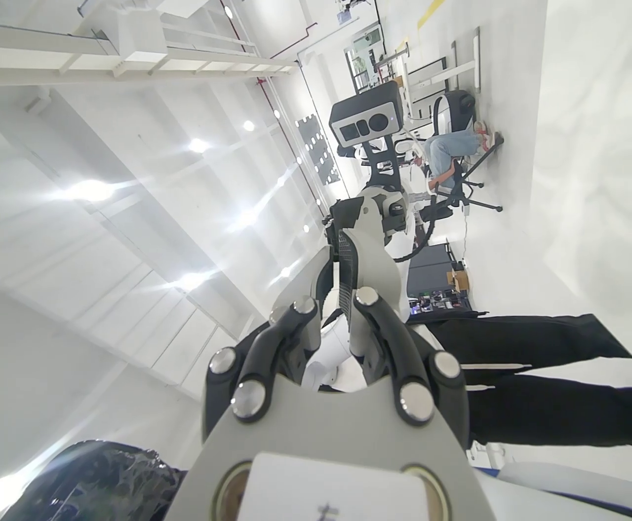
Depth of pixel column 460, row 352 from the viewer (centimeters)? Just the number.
69
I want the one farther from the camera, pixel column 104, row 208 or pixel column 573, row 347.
pixel column 104, row 208
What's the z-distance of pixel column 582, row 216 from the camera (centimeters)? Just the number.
28
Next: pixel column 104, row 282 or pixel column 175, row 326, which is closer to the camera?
pixel column 104, row 282
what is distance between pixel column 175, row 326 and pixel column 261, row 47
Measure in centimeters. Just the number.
732
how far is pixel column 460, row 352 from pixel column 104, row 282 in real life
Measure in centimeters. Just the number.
498
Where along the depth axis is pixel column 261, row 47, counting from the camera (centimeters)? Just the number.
607
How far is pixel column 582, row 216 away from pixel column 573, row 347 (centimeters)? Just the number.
67
